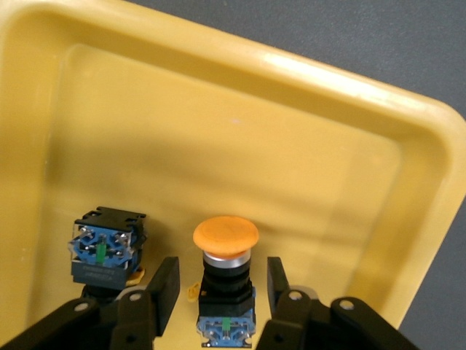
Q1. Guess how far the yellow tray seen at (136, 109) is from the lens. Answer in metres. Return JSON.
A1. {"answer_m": 0.172}

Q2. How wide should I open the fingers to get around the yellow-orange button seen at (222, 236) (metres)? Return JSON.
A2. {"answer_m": 0.037}

